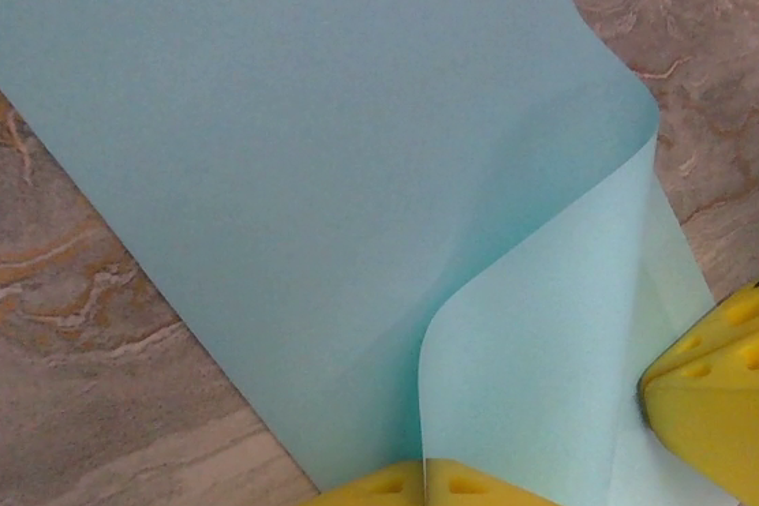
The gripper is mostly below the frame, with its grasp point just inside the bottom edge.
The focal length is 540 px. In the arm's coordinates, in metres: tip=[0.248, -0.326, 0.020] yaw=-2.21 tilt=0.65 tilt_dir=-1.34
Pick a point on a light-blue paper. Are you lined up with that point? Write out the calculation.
Light-blue paper: at (346, 156)
Where the gripper would land, going straight down: (412, 484)
Error right in the image: about -0.014 m
Error up in the image: about 0.057 m
Image right, in the arm's axes = (cos(yaw), sin(yaw)) = (cos(-2.21), sin(-2.21)) = (-0.597, -0.803)
Image up, in the arm's axes = (-sin(yaw), cos(yaw)) = (0.803, -0.597)
Move = error right * image right + error up * image up = -0.014 * (-0.597, -0.803) + 0.057 * (0.803, -0.597) = (0.054, -0.023) m
Target = tip + move = (0.248, -0.326) + (0.054, -0.023) = (0.302, -0.349) m
Length of the move = sqrt(0.054^2 + (-0.023)^2) = 0.059 m
Lined up (within 0.02 m)? 0.059 >= 0.02, so no
